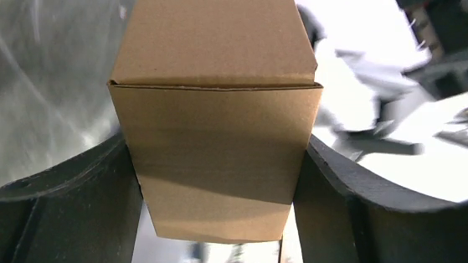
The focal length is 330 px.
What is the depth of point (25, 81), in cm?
15.8
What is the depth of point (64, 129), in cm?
19.7
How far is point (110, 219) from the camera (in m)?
0.097
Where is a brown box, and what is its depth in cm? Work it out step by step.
Location: (214, 91)
Opposite edges: (111, 94), (321, 91)
Size in pixels = sqrt((321 - 111)^2 + (94 - 91)^2) = 210 px
Physical size: about 6.0 cm
Depth = focal length * physical size / size in pixels = 330 * 6.0 / 210 = 9.4 cm
